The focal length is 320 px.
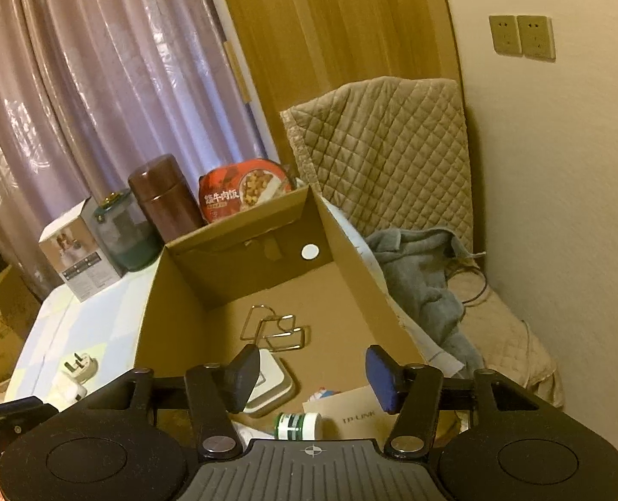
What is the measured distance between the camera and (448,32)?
2.004 ft

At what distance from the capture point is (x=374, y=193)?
716mm

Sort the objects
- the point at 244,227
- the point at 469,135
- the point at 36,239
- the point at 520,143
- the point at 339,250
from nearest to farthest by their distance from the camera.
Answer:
the point at 339,250, the point at 244,227, the point at 520,143, the point at 469,135, the point at 36,239

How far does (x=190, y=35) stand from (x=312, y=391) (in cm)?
151.5

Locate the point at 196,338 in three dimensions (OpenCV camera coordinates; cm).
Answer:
(-14.7, 11.3, 39.0)

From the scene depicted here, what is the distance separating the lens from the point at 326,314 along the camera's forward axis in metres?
0.406

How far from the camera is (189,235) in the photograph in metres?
0.408

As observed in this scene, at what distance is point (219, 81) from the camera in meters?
1.299

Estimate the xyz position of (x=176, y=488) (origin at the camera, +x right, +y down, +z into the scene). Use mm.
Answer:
(-23, 40, 40)

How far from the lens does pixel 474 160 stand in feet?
2.590

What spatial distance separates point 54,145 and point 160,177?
1251 mm

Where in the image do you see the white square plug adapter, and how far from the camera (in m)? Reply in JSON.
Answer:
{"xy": [273, 383], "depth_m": 0.310}

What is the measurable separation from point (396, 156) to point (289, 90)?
10.98 inches

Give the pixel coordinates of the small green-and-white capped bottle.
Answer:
(299, 425)

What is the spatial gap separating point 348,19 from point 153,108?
1075mm

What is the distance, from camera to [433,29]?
603 millimetres

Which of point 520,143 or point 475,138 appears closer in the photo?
point 520,143

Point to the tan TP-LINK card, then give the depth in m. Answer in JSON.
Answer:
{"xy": [357, 416], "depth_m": 0.241}

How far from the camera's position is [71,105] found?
3.637 feet

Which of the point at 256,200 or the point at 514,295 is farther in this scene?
the point at 514,295

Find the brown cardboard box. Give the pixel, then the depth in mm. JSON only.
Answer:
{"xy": [176, 321], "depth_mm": 357}
